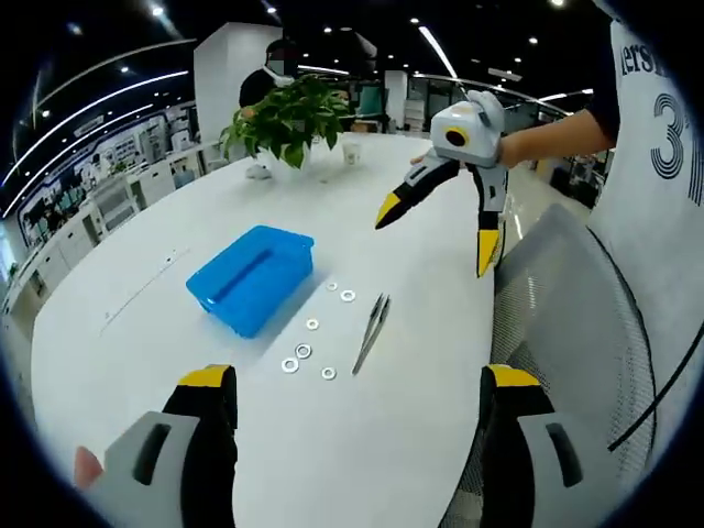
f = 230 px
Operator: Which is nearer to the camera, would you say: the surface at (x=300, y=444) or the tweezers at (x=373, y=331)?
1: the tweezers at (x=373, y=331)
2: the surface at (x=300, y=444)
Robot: 2
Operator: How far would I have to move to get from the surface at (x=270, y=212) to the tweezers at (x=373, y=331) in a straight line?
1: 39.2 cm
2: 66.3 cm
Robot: 1
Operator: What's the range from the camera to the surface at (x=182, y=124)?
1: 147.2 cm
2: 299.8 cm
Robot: 2
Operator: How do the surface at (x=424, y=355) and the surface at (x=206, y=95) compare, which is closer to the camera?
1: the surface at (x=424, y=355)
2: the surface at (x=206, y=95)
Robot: 1
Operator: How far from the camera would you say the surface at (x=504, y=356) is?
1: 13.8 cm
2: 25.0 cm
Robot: 2
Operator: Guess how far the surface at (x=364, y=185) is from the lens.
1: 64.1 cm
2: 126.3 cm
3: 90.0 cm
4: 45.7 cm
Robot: 1
